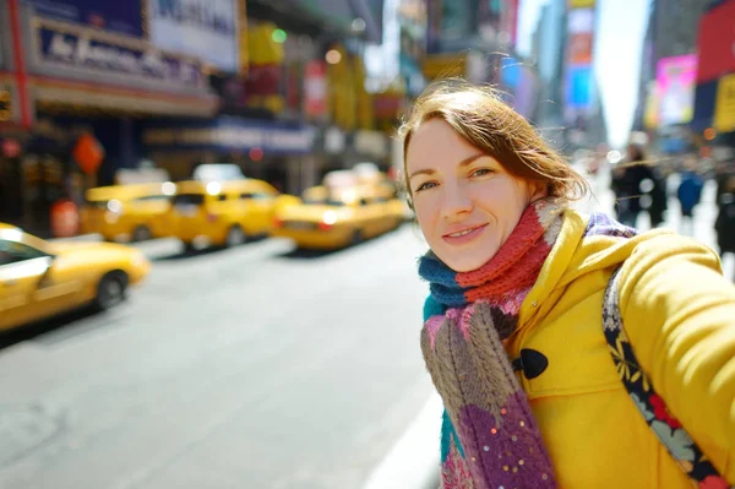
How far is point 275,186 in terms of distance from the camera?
26.7 metres

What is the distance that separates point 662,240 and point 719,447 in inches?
15.5

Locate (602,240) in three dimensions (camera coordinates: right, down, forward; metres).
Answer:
(0.53, -0.01, 1.06)

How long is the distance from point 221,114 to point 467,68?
21726 mm

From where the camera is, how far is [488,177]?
3.97 ft

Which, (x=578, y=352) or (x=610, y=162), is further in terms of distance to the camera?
(x=610, y=162)

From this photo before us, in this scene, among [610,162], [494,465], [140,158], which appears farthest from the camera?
[140,158]

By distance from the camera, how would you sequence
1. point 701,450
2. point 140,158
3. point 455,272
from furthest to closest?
point 140,158
point 455,272
point 701,450

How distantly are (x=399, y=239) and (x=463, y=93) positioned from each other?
12373mm

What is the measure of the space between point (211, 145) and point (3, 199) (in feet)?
25.9

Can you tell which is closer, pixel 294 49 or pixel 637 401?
pixel 637 401

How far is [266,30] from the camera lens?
2336 centimetres

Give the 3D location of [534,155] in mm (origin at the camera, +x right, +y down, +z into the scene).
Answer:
(441, -236, 1235)

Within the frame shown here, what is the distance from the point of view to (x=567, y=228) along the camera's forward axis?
1114 millimetres

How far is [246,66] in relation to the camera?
2416 cm

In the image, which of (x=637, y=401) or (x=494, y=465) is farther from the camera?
(x=494, y=465)

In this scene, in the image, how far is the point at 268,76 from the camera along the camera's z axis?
81.2 feet

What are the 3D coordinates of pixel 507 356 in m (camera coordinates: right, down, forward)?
(0.32, 0.26, 1.08)

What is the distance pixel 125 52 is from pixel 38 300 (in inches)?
512

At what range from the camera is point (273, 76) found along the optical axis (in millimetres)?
24734

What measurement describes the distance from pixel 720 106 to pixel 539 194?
387 inches

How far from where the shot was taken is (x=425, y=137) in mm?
1268

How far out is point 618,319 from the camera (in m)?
0.91
